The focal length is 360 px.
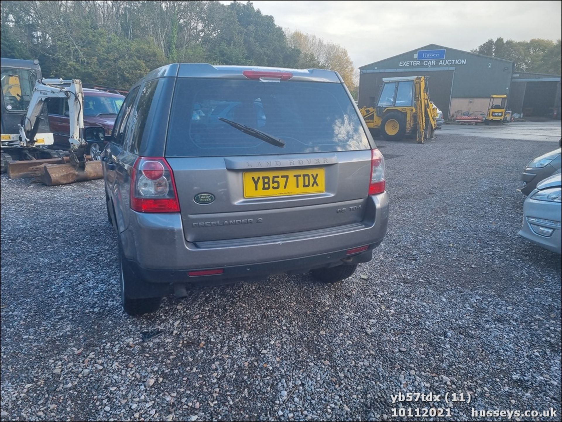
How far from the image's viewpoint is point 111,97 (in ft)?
33.6

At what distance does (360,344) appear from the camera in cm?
245

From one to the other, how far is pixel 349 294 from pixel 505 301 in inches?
47.9

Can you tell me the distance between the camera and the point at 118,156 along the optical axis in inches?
111

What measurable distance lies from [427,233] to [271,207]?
300 cm

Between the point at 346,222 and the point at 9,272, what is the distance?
3.33 metres

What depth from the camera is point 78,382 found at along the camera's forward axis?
212 cm

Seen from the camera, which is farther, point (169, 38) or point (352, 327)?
point (169, 38)

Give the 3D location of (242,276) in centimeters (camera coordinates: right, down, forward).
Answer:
(-24, 41, 227)

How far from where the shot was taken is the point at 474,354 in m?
2.29

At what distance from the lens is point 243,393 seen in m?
2.04

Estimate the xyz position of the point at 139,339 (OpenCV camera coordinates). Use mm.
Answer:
(-980, 889, 2516)

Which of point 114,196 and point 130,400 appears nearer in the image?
point 130,400

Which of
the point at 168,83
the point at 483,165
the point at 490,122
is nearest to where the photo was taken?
the point at 168,83

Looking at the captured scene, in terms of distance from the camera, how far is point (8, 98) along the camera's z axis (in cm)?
930

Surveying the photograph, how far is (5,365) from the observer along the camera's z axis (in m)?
2.28

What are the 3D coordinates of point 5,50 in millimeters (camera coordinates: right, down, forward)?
(-4448, -2586, 5848)

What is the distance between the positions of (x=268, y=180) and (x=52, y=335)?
6.25 feet

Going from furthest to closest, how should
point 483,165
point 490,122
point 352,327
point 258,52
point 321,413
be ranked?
point 490,122 → point 258,52 → point 483,165 → point 352,327 → point 321,413

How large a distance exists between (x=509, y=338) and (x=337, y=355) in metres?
1.17

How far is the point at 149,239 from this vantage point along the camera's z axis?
6.90 ft

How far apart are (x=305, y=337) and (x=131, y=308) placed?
128 cm

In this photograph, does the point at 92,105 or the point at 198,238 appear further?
the point at 92,105
